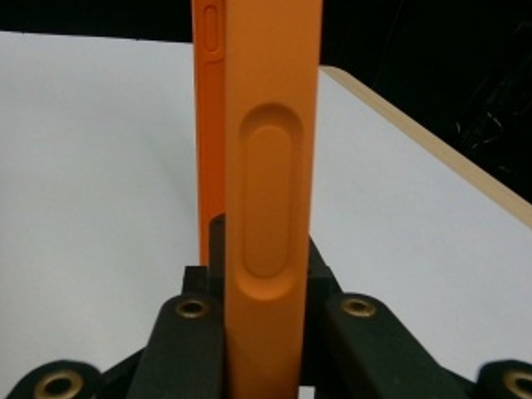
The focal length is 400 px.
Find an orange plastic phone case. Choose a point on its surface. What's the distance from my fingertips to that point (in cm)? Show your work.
Where the fingertips would meet: pixel (250, 244), depth ≈ 11.2 cm
Orange plastic phone case: pixel (272, 28), depth ≈ 5.4 cm
Forward = object depth − fingertip depth = 5.4 − 11.2 = -5.8 cm
Right of the fingertips ≈ -0.2 cm
Down from the fingertips ≈ -3.2 cm
Total distance = √(forward² + right² + down²) = √((-5.8)² + (-0.2)² + (-3.2)²) = 6.6 cm
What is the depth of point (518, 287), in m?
0.293
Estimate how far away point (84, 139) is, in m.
0.310
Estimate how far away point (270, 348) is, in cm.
6.7
